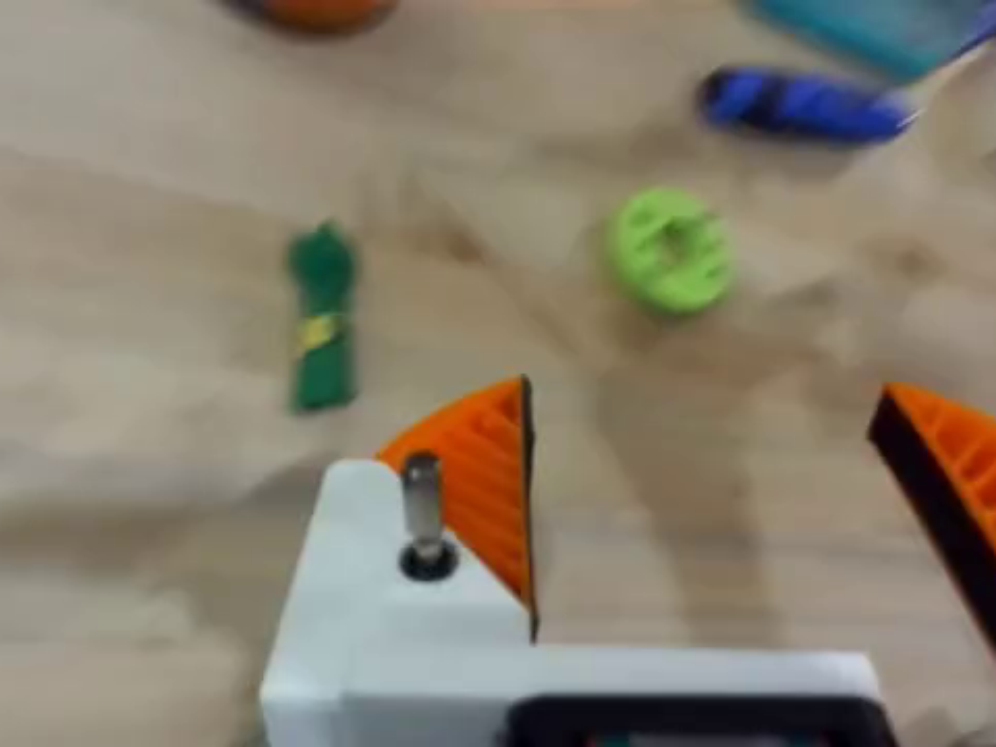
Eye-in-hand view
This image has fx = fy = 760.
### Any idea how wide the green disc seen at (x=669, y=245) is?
Roughly 8.9 centimeters.

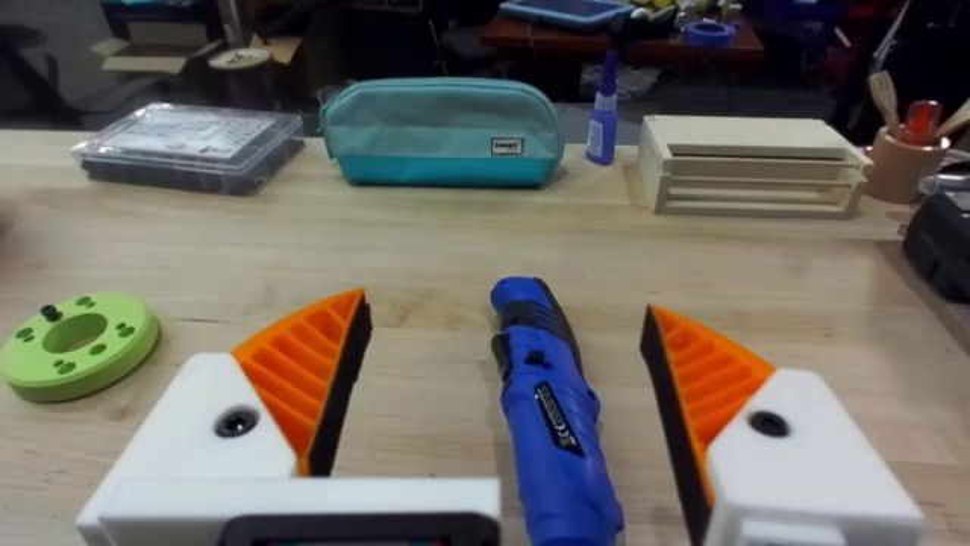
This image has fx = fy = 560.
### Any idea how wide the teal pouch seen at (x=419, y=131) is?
Roughly 10.4 centimeters.

